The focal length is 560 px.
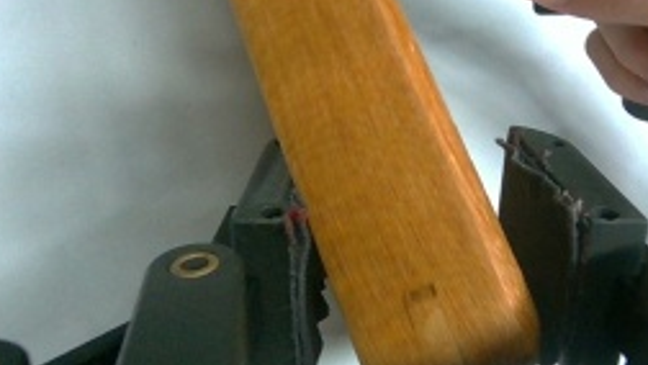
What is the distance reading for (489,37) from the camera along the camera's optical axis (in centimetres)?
25.8

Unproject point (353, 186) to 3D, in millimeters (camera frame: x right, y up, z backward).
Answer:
(4, 0, -79)

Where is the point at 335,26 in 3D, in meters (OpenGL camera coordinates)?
(0.002, 0.024, -0.085)

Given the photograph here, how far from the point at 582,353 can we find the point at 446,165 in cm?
3.4

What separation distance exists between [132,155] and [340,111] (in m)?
0.09

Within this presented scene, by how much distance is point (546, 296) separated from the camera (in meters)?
0.08

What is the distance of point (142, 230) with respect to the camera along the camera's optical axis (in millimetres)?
148

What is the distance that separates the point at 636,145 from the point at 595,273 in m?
0.23

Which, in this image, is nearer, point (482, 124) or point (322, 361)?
point (322, 361)

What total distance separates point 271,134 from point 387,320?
111 millimetres

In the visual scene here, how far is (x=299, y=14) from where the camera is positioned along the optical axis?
87mm

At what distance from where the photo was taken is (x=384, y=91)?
0.08 meters

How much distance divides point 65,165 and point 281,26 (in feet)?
0.28

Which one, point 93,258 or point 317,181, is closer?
point 317,181

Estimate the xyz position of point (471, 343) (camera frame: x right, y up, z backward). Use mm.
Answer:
(19, -21, -73)

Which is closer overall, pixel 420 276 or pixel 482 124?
pixel 420 276

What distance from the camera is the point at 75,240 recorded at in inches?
5.52

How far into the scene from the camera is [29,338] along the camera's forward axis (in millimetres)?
128

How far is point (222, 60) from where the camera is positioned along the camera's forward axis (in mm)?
182

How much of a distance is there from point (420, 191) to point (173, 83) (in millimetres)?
115

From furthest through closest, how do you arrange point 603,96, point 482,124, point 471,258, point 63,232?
point 603,96 → point 482,124 → point 63,232 → point 471,258

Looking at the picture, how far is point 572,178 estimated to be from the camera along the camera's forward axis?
3.34 inches

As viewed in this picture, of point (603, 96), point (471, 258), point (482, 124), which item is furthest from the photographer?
point (603, 96)
